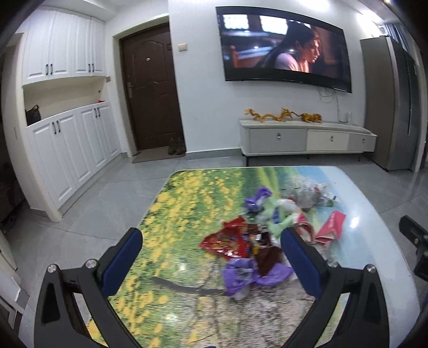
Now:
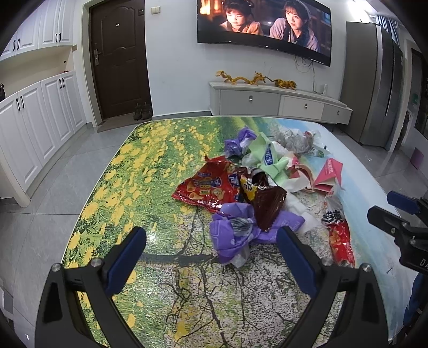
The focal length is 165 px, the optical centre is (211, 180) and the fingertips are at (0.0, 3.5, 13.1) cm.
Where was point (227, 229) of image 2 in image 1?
[232, 275]
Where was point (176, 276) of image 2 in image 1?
[196, 301]
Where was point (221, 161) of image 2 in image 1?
[235, 225]
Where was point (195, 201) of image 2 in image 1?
[215, 250]
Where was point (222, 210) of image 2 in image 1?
[231, 262]
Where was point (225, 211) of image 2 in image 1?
[233, 263]
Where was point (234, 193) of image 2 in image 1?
[245, 247]
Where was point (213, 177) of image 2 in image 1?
[230, 235]
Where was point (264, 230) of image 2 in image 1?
[261, 276]
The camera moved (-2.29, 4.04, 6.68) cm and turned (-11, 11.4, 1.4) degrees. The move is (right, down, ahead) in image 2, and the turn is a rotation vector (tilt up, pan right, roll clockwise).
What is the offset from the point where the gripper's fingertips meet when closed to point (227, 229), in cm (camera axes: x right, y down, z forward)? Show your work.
Match in image 1: (232, 275)
Lens distortion: too large to triangulate
Depth by eye ~ 13.3 cm
Right of the camera ~ 1.3 cm
Down from the camera ~ 4.1 cm
Offset = (right, down, depth) - fingertips = (1.3, 4.1, 13.3) - (0.0, 3.5, 13.1) = (1.3, 0.6, 0.2) cm
Between the fingers? yes
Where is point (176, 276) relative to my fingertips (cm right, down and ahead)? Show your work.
Match in image 1: (196, 301)
Lens distortion: too large to triangulate
Depth by eye ~ 13.9 cm
Right of the camera ~ -3.4 cm
Down from the camera ~ 9.4 cm
Offset = (right, down, depth) - fingertips = (-3.4, 9.4, 13.9) - (0.0, 3.5, 13.1) = (-3.4, 5.9, 0.8) cm
Between the fingers? no
